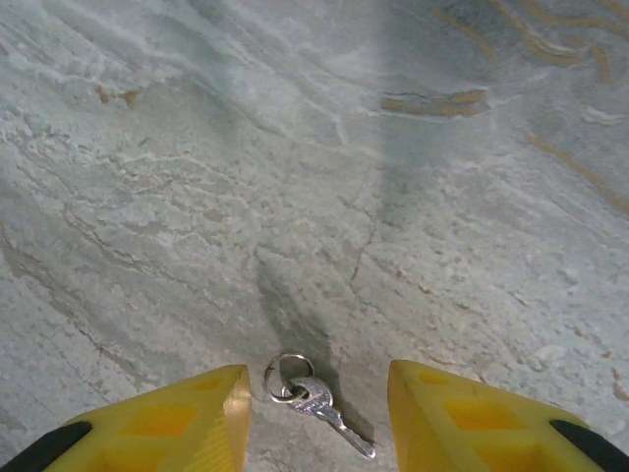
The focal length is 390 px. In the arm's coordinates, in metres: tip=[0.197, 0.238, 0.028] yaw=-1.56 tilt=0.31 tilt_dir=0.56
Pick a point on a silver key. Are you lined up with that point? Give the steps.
Silver key: pixel (317, 405)
Spot straight below the gripper: (328, 353)
Error right in the picture: about -0.003 m
Error up in the picture: about -0.017 m
Picture right, in the arm's axes = (cos(yaw), sin(yaw)) = (cos(-1.56), sin(-1.56)) = (0.011, -1.000)
Picture up, in the arm's axes = (-sin(yaw), cos(yaw)) = (1.000, 0.011)
Move = error right * picture right + error up * picture up = -0.003 * (0.011, -1.000) + (-0.017) * (1.000, 0.011) = (-0.017, 0.003) m
New position = tip + move = (0.197, 0.238) + (-0.017, 0.003) = (0.180, 0.241) m
Distance to move = sqrt((-0.017)^2 + 0.003^2) = 0.017 m
Lined up (within 0.02 m)? 0.017 < 0.02, so yes
